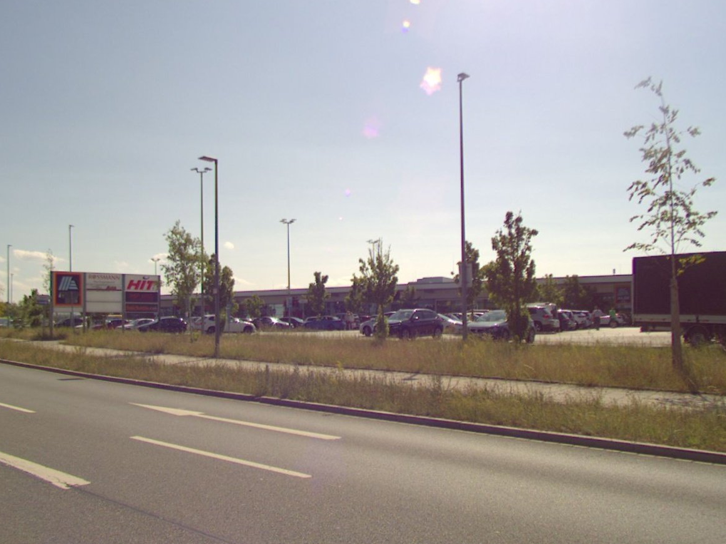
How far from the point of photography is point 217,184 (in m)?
22.7

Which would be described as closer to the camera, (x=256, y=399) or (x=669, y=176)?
(x=256, y=399)

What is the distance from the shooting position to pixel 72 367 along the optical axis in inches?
691

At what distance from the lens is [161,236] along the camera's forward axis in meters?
27.0

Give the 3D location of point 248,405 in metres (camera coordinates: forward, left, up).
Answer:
(11.04, 2.08, -2.35)

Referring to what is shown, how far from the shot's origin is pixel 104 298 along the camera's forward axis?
43.2 metres

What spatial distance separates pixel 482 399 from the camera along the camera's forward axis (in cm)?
1094

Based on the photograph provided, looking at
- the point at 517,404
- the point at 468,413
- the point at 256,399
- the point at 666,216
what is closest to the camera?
the point at 468,413

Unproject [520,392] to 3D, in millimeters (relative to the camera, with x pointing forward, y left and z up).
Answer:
(12811, -3113, -2358)

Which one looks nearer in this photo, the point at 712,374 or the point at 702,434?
the point at 702,434

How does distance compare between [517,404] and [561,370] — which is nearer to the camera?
[517,404]

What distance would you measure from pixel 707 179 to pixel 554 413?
8.58 m

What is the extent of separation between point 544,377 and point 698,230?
15.0 ft

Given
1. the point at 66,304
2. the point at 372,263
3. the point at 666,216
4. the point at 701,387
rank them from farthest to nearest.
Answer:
the point at 66,304 > the point at 372,263 > the point at 666,216 > the point at 701,387

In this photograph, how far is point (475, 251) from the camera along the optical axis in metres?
42.3

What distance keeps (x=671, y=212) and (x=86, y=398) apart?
13.9 metres

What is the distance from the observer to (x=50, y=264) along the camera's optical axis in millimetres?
45169

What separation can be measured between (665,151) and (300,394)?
9868 millimetres

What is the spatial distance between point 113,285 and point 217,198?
2482cm

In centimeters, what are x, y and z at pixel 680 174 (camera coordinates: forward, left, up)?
(1542, -728, 215)

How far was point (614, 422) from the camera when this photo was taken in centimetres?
865

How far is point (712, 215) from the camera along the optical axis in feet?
49.0

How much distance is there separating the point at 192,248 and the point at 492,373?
1664 cm
